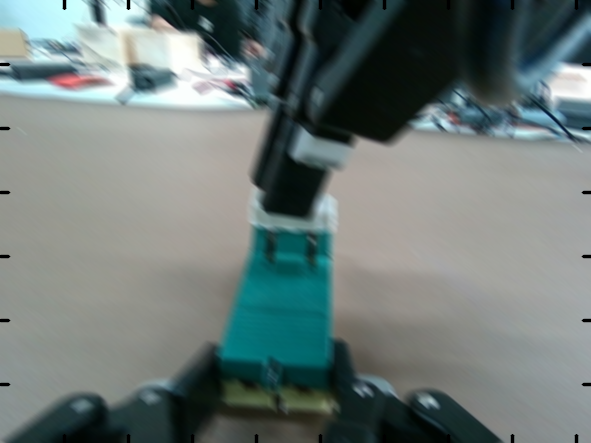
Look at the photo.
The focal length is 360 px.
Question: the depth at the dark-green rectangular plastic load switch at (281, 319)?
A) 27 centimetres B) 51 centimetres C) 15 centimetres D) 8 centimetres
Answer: C

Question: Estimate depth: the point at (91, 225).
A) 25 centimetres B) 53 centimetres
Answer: A

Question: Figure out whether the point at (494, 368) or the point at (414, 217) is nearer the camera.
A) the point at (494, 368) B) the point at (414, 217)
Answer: A

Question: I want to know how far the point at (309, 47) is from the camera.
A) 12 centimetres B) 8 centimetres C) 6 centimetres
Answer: A

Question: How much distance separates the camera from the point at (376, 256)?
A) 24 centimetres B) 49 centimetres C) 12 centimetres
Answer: A

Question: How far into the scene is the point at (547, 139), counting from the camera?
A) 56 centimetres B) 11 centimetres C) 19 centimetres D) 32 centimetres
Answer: A

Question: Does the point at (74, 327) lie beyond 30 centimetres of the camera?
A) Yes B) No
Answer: B

